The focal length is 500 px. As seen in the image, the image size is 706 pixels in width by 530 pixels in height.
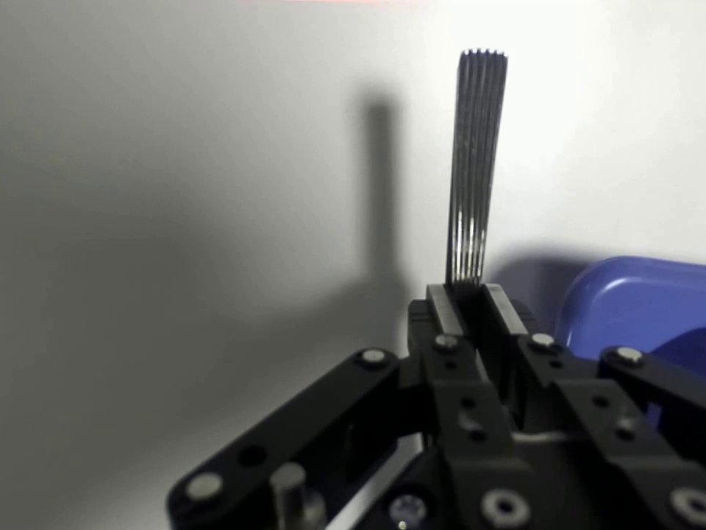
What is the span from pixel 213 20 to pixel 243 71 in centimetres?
1.9

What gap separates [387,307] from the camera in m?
0.208

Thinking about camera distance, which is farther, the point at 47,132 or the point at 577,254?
the point at 577,254

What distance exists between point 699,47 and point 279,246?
18.1 centimetres

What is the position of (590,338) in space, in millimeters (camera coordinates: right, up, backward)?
(81, -25, -168)

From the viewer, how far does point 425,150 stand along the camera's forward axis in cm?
19.3

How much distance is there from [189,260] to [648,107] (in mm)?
190

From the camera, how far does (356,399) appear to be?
0.343 feet

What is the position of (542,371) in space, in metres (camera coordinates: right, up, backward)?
(0.043, -0.024, -0.113)

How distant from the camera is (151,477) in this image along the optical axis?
0.216 meters

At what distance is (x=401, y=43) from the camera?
182mm

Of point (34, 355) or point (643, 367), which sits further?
point (34, 355)

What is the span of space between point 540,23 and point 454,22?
0.108 ft

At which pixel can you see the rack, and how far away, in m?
(647, 299), 0.166 m

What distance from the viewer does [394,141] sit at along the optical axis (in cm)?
19.1

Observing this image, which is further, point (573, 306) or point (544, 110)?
point (544, 110)

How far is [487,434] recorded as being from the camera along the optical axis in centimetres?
8.8

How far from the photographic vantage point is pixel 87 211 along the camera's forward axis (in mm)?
187
